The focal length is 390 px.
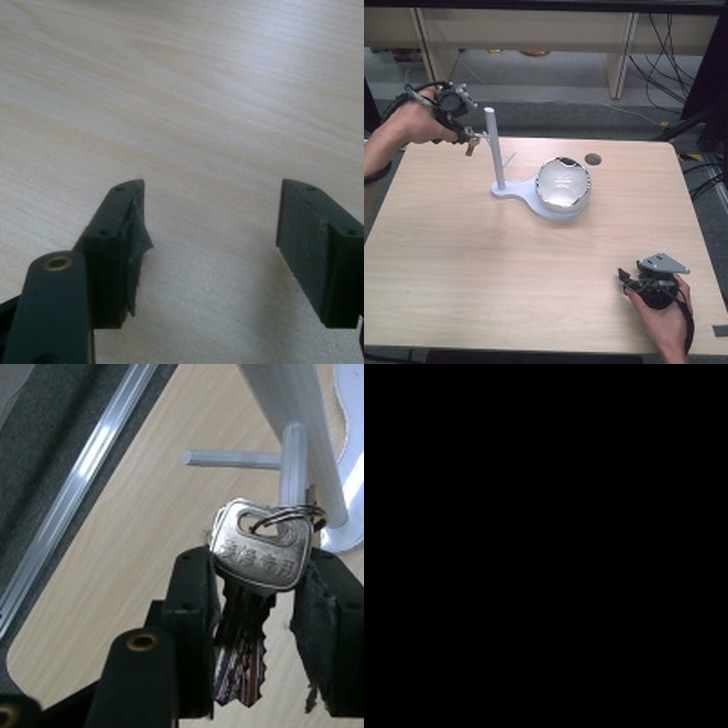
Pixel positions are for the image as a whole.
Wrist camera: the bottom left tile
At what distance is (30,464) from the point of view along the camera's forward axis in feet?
4.09

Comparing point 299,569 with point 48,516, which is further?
point 48,516

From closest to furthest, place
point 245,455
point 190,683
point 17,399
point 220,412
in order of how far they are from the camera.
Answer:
point 190,683 < point 245,455 < point 220,412 < point 17,399

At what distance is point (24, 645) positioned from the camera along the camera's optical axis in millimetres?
409

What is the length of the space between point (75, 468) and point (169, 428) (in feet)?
2.82

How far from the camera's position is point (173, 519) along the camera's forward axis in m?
0.36

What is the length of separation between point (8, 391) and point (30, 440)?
8.34 inches

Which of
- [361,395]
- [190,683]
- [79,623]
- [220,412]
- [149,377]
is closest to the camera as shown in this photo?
[190,683]

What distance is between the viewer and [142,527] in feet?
1.22

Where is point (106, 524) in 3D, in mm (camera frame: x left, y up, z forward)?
(72, 21, 389)

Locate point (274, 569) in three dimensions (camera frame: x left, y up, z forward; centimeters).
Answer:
(-2.2, -0.6, 9.3)

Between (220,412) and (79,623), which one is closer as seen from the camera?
(220,412)

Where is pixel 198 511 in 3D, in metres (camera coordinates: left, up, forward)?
(-0.015, 0.030, 0.350)

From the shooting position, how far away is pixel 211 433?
0.36 meters

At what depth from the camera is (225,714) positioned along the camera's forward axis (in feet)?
1.03

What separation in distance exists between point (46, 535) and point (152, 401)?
19.20 inches

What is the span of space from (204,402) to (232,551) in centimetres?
30.0

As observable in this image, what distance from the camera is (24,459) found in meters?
1.26

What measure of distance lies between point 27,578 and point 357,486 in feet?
3.52

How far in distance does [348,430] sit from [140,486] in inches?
7.52

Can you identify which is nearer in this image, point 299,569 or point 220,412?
point 299,569

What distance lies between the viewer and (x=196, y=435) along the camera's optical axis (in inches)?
14.27

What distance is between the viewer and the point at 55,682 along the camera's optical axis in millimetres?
387
